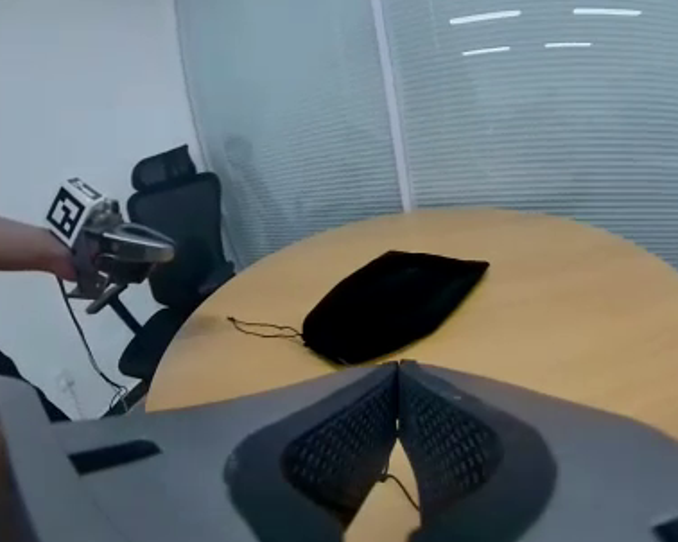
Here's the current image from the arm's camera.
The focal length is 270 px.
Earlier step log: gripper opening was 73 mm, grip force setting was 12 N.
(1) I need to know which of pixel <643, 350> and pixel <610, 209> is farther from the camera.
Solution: Pixel <610, 209> is deeper.
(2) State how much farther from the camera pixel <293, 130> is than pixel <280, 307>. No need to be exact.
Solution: About 486mm.
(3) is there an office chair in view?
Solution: Yes, there's a black office chair on the left behind the table.
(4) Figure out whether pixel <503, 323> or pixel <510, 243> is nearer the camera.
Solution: I'd say pixel <503, 323>.
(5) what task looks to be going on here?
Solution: Handheld grippers seem to be set up to handle the black drawstring pouch on the table.
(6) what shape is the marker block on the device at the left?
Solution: Roughly a cube
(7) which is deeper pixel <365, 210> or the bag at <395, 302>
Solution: I think pixel <365, 210>.
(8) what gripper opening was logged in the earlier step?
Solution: 73 mm
